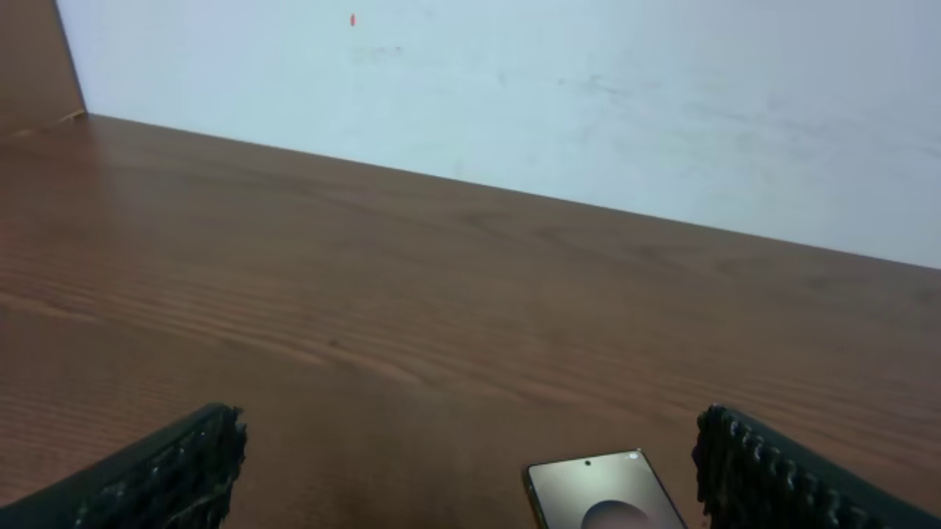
Question: How far off is the phone from the hand's fingertips in centimetres? Number only.
Answer: 20

